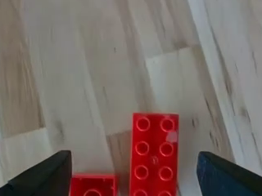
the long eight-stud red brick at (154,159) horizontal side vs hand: right
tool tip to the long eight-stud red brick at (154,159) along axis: 6.1 cm
